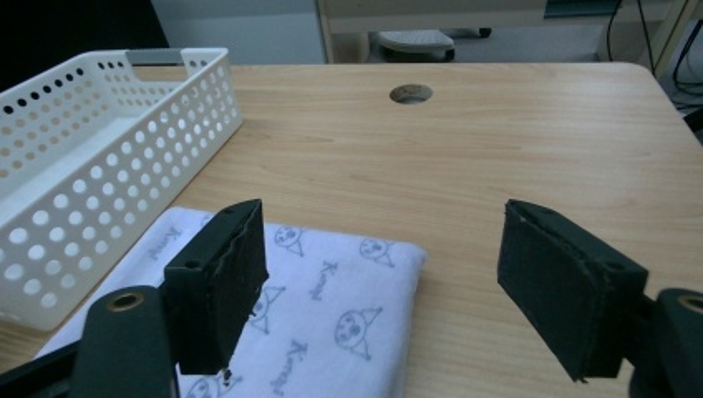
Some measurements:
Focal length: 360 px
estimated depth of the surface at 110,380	4.8 centimeters
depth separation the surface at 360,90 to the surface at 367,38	145.9 centimeters
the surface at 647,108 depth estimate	33.6 centimeters
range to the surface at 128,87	43.2 centimeters
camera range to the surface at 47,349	19.3 centimeters
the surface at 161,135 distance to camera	29.6 centimeters
